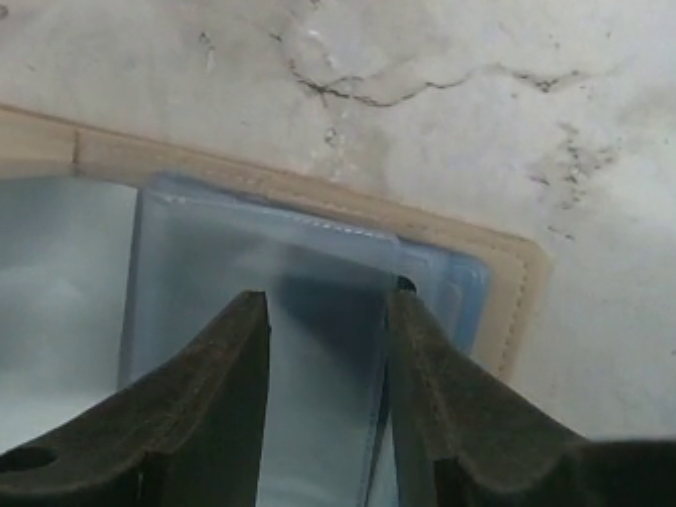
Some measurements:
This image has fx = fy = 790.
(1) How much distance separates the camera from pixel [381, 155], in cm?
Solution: 15.8 cm
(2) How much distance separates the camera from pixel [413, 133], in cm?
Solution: 15.5 cm
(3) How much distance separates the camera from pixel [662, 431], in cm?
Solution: 16.2 cm
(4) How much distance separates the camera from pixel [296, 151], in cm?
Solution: 16.3 cm
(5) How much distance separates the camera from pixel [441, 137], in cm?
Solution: 15.4 cm
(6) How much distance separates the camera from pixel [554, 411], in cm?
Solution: 16.7 cm
